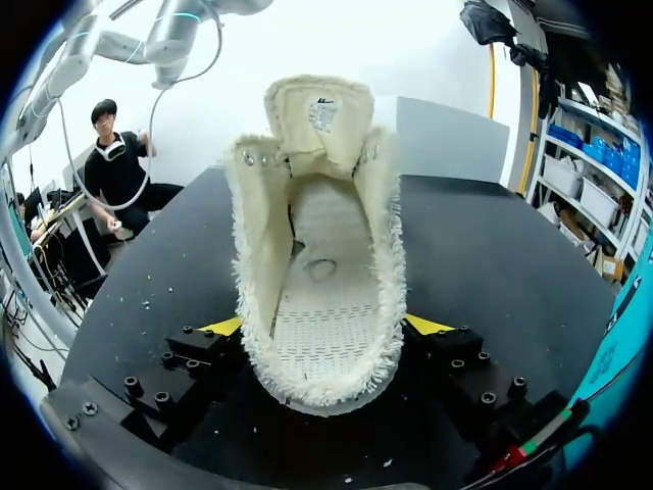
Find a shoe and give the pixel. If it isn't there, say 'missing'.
<321, 265>
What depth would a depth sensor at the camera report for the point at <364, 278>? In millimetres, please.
136mm.
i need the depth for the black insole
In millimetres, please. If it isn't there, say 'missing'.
missing
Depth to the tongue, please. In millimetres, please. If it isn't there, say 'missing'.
152mm.
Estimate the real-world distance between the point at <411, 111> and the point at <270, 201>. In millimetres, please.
307mm.
